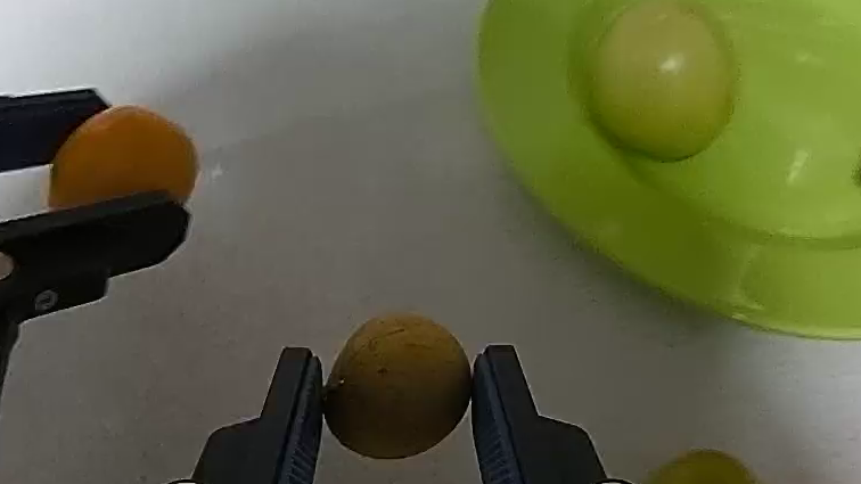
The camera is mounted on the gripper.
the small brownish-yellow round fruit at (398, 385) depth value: 11 cm
